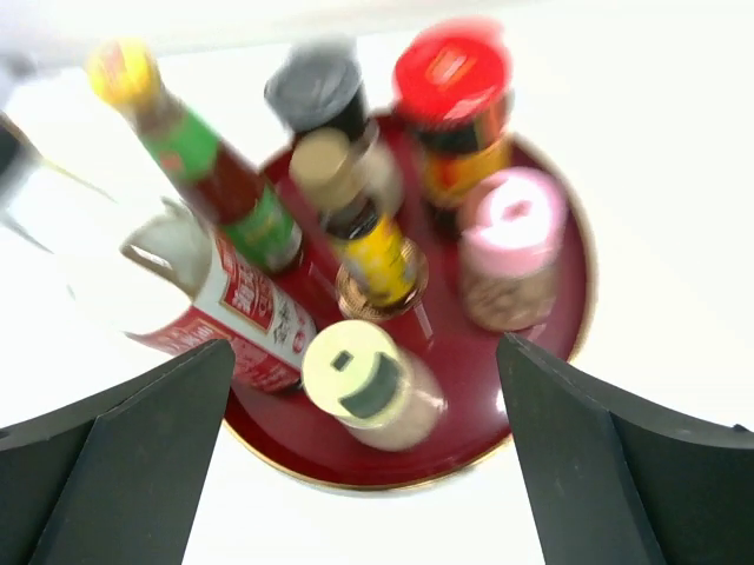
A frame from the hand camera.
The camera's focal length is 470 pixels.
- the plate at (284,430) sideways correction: 6 cm to the left
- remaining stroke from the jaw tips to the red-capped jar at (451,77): 16 cm
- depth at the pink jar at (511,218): 23 cm
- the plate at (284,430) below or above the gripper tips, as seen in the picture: below
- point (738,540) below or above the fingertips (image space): below
